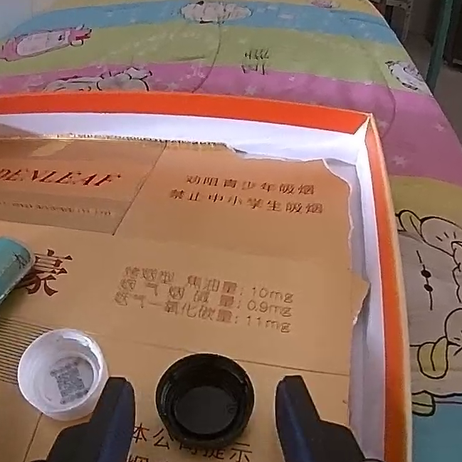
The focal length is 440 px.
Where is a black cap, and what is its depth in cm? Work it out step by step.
Position in the image: (206, 399)
Endpoints: (156, 401), (253, 401)
Size in the image = 253 - 156 = 97 px
Physical size ≈ 3.0 cm
Depth = focal length × physical size / size in the image = 440 × 3.0 / 97 = 13.6 cm
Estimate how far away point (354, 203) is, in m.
0.20
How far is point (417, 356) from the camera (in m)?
0.15
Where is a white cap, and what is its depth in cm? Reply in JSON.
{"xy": [60, 367], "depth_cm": 14.2}
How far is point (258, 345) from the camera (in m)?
0.15
